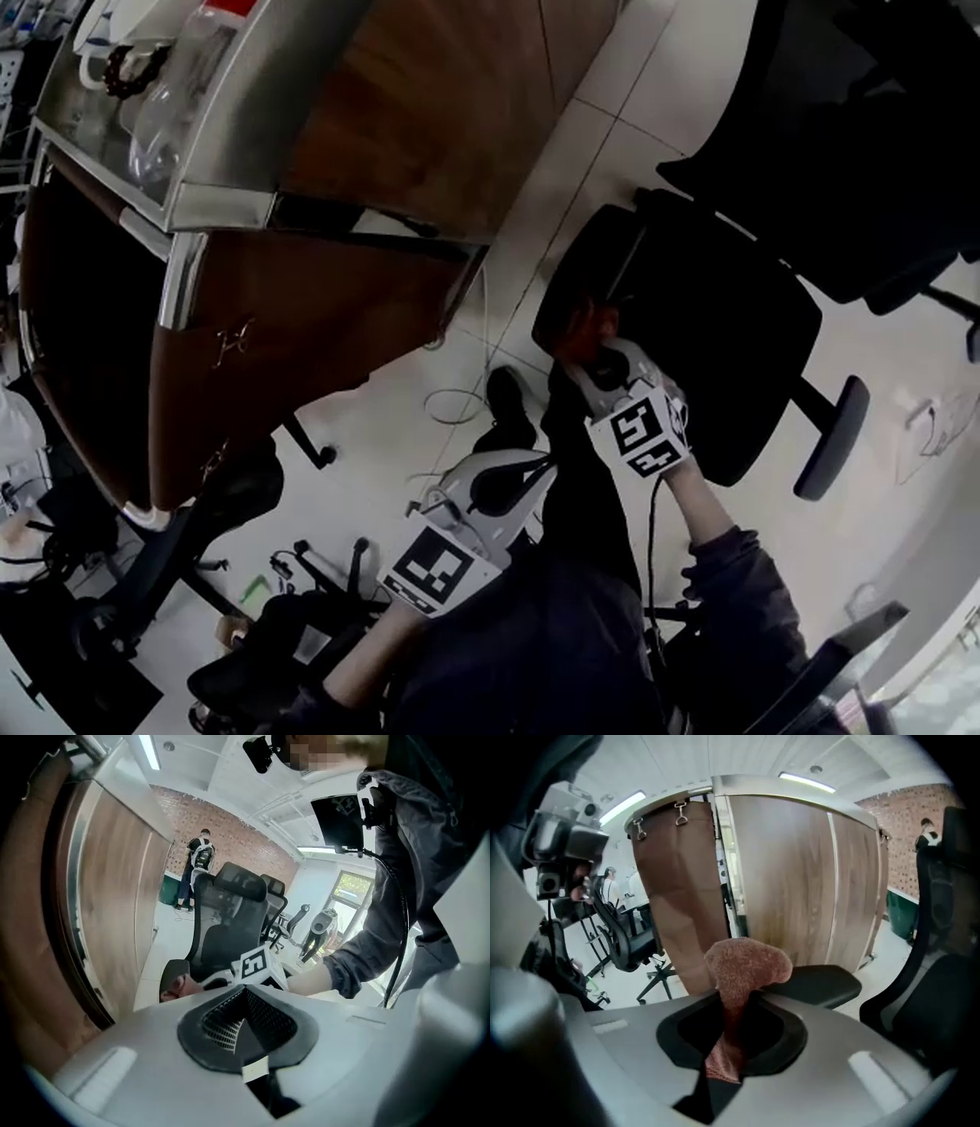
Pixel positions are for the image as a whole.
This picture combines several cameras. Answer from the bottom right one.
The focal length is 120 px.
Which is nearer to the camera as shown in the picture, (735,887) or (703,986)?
(735,887)

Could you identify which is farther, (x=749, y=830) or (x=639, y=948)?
(x=639, y=948)

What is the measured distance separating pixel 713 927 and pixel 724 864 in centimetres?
19.9

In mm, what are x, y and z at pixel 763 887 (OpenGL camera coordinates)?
(79, 123, -308)

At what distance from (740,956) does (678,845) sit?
337 millimetres

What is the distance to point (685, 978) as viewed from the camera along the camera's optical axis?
43.9 cm

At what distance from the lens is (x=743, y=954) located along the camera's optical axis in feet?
0.321

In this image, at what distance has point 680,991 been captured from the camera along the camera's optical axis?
91.2 centimetres

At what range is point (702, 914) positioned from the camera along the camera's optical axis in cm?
35.7

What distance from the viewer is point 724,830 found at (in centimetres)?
23.6

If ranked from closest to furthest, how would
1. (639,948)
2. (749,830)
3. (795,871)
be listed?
(749,830), (795,871), (639,948)

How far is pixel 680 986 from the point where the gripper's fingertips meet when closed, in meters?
1.099

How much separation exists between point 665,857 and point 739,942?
33.2 centimetres

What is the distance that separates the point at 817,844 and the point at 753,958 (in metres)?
0.414

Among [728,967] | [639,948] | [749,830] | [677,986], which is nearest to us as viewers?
[728,967]

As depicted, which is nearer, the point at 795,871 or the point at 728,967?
the point at 728,967

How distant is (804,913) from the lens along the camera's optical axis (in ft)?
1.166

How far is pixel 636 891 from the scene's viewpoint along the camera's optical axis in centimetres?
167.6

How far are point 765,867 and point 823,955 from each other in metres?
0.456

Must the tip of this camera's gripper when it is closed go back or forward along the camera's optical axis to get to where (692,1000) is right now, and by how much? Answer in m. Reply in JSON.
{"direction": "back", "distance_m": 0.034}

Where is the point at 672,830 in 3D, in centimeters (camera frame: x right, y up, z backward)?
(-16.7, 26.6, -22.6)

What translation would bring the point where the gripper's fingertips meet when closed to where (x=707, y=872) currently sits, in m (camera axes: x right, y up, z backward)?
(-0.072, 0.219, -0.198)

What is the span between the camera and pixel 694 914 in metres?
0.354

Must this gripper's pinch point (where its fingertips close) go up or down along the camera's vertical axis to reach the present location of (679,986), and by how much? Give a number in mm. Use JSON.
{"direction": "down", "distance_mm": 472}

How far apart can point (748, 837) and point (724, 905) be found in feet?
0.662

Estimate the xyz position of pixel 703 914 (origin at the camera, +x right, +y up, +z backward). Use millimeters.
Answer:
(-100, 52, -358)

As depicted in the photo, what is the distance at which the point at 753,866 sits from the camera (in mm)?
283
